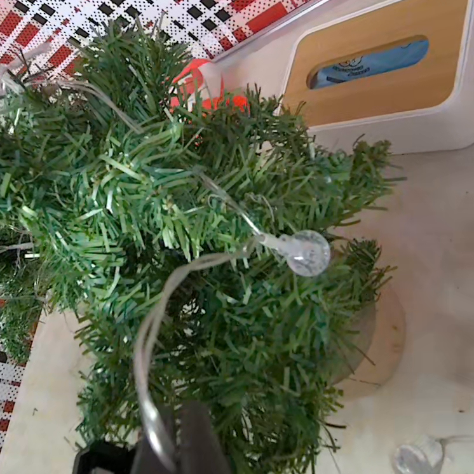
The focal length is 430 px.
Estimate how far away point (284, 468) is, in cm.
18.9
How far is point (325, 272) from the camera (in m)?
0.178
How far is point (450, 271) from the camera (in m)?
0.335
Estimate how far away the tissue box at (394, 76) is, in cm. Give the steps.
True size ≈ 14.2 cm
Edges: (369, 8), (422, 151)
Apparent size = √((422 - 369)² + (151 - 8)²) = 153 px
Depth = focal length × true size / apparent size = 430 × 14.2 / 153 = 39.9 cm
